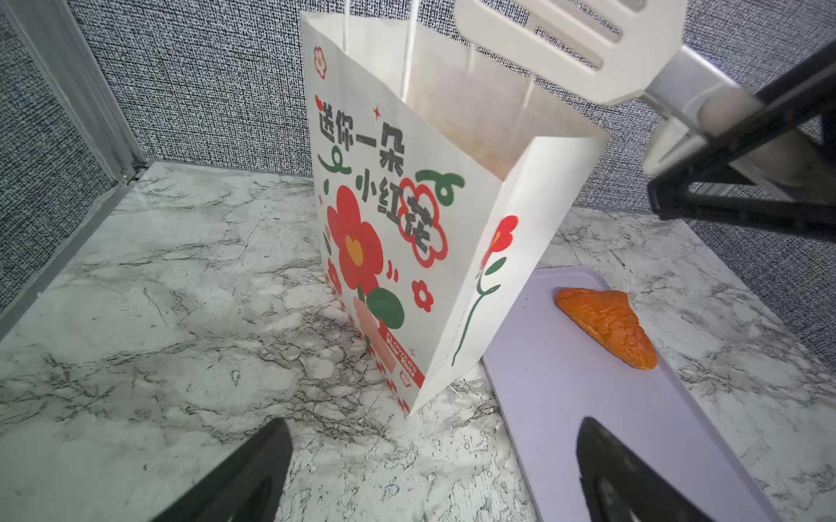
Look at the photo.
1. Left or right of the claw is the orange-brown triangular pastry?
Right
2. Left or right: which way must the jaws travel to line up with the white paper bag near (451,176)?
Right
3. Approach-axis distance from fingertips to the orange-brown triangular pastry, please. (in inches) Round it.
Around 11 inches
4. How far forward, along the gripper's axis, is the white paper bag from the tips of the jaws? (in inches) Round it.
Around 4 inches
